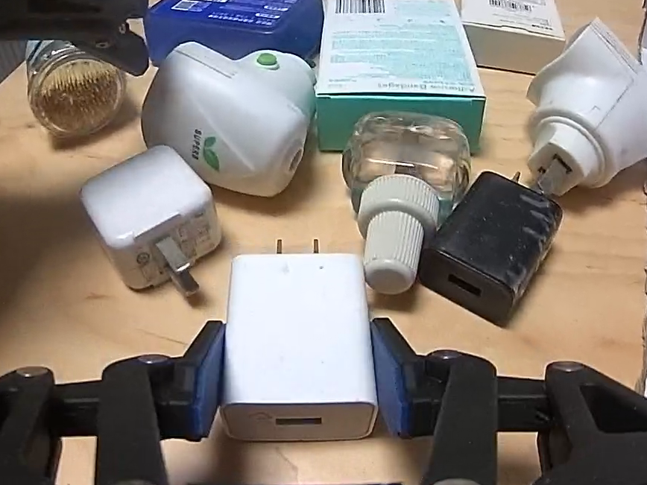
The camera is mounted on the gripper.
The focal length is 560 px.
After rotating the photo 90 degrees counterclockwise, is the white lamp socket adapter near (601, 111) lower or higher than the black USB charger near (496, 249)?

higher

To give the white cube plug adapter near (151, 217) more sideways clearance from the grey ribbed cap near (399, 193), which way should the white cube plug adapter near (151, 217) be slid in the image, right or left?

left

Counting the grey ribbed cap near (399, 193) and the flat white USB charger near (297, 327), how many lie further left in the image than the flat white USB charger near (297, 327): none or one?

none

